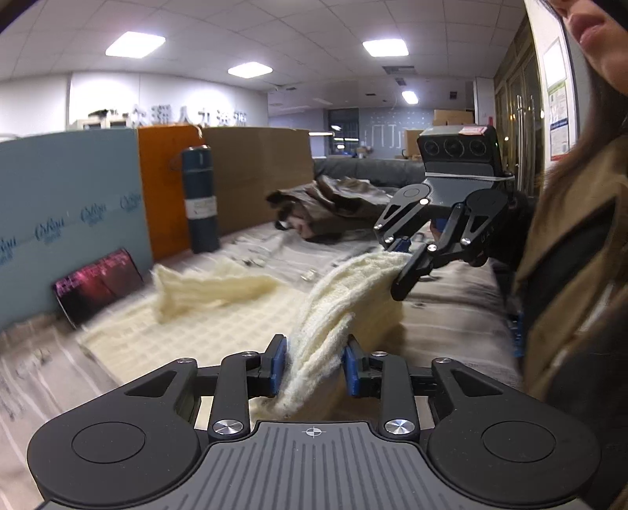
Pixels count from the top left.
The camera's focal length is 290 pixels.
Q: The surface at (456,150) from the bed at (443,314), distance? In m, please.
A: 0.179 meters
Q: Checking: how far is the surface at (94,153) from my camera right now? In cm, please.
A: 32.9 centimeters
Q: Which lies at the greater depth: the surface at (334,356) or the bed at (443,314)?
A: the bed at (443,314)
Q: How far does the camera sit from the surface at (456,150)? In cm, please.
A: 24.8 centimeters
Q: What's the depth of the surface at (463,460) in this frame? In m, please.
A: 0.043 meters
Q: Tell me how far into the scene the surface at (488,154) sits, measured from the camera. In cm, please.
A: 22.6 centimeters
